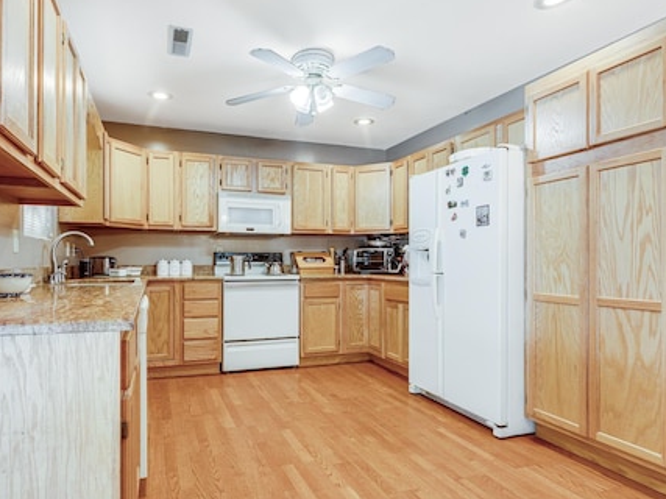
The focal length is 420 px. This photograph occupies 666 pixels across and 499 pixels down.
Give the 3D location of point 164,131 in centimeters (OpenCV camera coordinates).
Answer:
(-174, -120, 418)

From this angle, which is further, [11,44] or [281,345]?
[281,345]

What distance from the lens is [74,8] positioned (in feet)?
7.16

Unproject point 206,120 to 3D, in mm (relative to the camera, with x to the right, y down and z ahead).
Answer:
(-1254, -1251, 4031)

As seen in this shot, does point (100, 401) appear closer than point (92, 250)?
Yes

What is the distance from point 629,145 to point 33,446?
2653 millimetres

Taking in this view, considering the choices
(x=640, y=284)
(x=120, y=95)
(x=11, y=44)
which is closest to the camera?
(x=11, y=44)

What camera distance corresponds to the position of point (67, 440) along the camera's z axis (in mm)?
974

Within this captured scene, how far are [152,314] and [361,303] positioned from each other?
2018 mm

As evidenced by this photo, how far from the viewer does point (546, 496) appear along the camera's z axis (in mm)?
1992

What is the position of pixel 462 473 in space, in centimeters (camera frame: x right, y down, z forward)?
(62, 111, 216)

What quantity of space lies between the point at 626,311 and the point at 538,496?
96 cm

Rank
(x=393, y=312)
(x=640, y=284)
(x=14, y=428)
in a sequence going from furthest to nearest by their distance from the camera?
(x=393, y=312), (x=640, y=284), (x=14, y=428)

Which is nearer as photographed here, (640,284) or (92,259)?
(640,284)

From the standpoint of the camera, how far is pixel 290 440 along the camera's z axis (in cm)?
242

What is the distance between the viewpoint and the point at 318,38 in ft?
8.58

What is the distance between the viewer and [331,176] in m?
4.64

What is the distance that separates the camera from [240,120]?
160 inches

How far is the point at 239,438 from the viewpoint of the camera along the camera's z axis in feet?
7.89

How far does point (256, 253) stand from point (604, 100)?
10.7ft

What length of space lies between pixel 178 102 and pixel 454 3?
2288 mm

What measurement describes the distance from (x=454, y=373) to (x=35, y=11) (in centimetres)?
297

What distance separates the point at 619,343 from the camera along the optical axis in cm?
222
